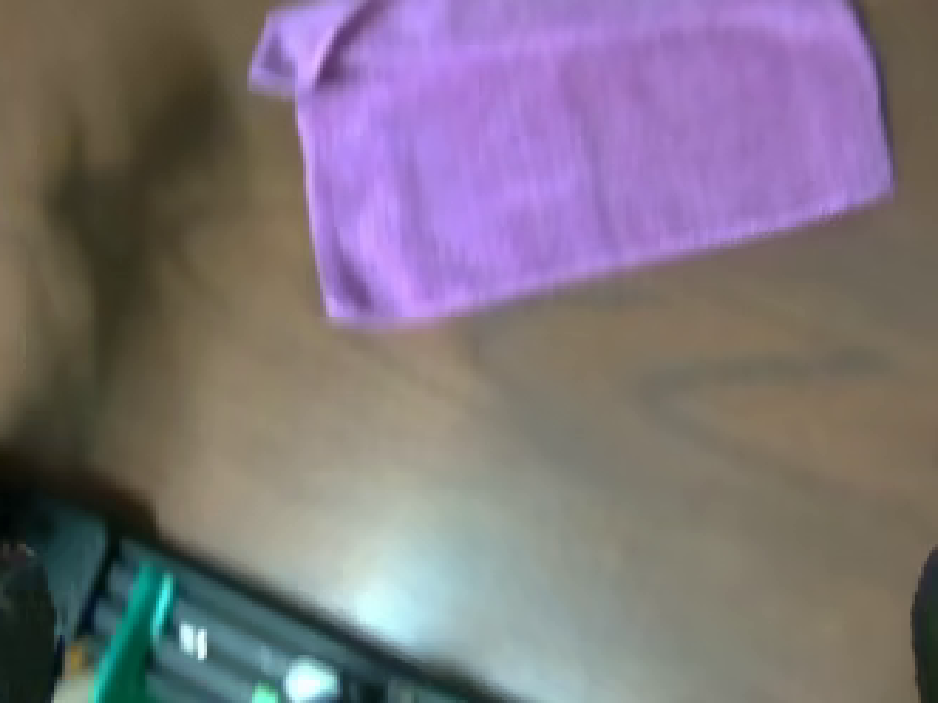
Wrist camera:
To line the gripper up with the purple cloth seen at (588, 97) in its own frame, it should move 5.9 centimeters to the right and 4.3 centimeters down.
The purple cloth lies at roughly 48.6 centimeters from the camera.
